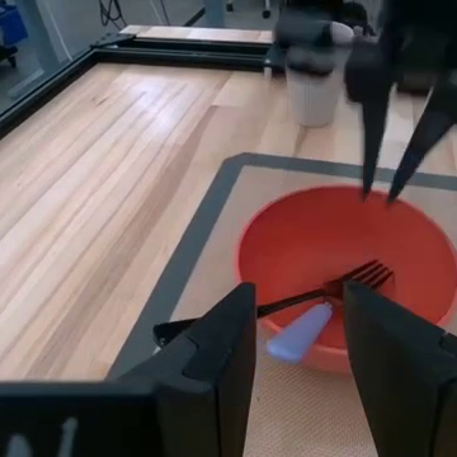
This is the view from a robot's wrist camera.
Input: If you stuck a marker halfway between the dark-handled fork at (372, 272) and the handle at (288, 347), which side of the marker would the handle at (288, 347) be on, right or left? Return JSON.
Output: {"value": "left"}
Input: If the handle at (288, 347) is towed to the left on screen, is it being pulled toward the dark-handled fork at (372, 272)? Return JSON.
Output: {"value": "no"}
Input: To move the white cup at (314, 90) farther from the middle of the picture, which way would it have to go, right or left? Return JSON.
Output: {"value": "right"}
